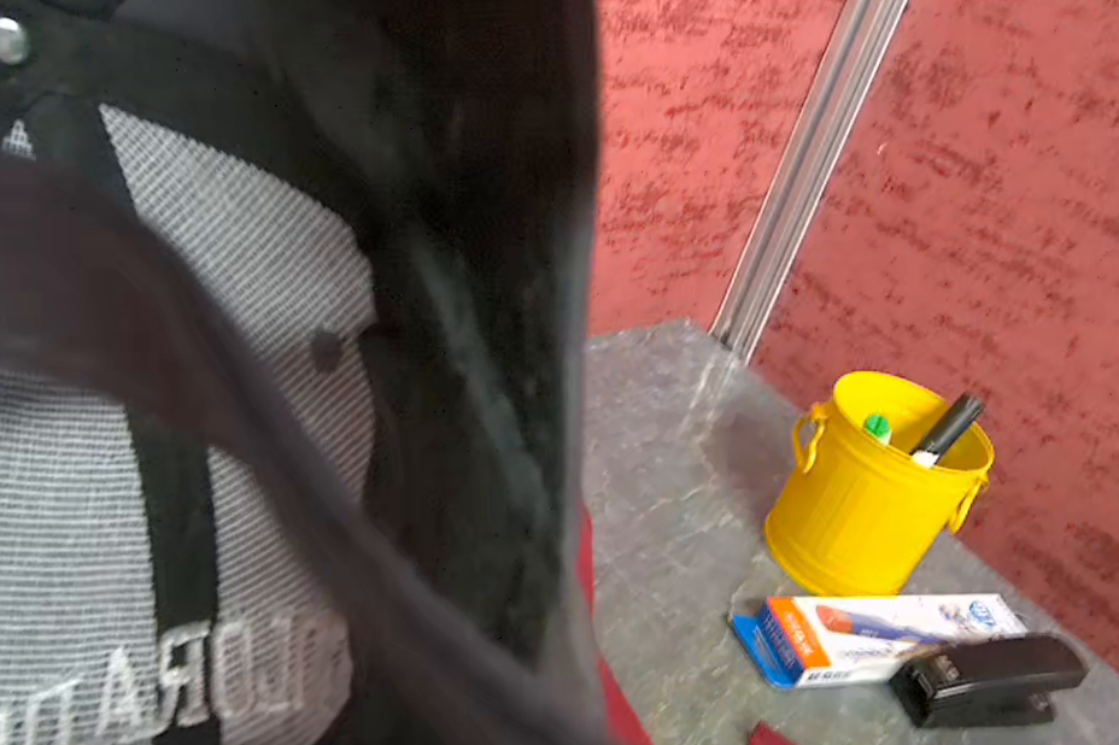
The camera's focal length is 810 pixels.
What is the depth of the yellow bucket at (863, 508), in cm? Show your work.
Physical size ≈ 14.7 cm
Opposite edges: (788, 571), (947, 402)
Size in pixels = √((947 - 788)² + (571 - 402)²) = 232 px
Depth = focal length × physical size / size in pixels = 810 × 14.7 / 232 = 51.3 cm
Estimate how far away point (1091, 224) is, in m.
0.572
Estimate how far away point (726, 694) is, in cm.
46.1
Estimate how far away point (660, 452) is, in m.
0.624
